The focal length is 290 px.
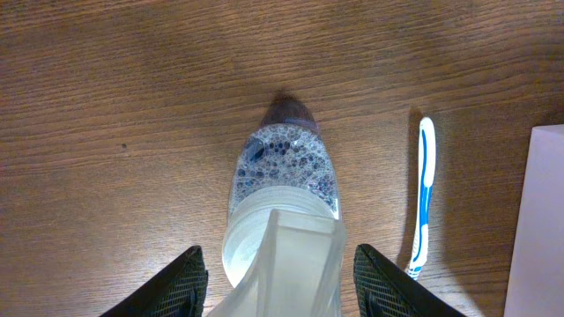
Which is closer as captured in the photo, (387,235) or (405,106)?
(405,106)

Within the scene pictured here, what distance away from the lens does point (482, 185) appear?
0.696ft

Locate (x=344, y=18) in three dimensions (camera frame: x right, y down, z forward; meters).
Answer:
(0.040, -0.092, 0.185)

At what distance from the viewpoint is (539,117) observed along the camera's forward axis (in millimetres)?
195

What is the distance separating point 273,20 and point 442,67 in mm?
117

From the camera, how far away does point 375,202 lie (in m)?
0.221

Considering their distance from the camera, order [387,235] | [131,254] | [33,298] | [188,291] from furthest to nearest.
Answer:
1. [33,298]
2. [131,254]
3. [387,235]
4. [188,291]

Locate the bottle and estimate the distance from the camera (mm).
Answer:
(286, 172), 110 mm

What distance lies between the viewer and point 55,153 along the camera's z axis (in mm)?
227

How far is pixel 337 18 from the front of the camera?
0.609 ft

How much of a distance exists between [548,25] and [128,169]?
0.309 metres

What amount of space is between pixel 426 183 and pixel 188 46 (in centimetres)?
19.4

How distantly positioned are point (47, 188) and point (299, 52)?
9.20 inches

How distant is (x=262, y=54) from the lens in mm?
195

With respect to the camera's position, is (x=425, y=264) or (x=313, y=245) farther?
(x=425, y=264)

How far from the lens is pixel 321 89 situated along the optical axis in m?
0.199

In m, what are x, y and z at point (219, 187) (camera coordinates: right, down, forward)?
(-0.049, 0.022, 0.226)

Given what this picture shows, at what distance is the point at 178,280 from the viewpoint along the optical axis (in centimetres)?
7.1
